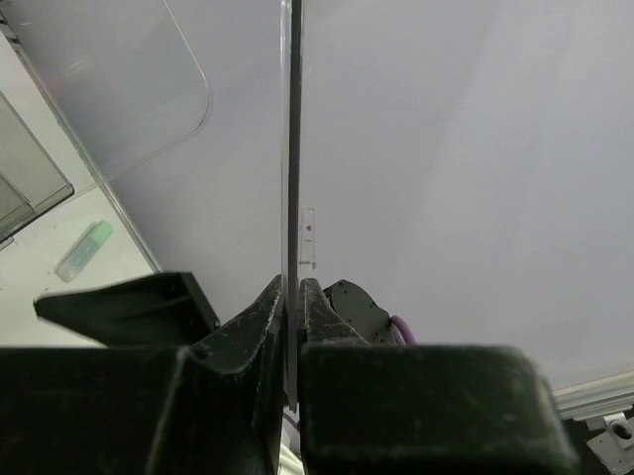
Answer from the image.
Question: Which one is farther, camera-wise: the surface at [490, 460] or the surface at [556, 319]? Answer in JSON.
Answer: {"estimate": "surface at [556, 319]"}

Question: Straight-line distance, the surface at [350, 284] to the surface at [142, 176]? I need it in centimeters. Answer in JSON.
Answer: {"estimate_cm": 52.4}

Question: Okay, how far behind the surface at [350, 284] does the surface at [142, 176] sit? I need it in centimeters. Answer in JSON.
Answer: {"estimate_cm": 38.4}

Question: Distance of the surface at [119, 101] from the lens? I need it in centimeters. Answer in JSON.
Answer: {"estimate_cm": 63.9}

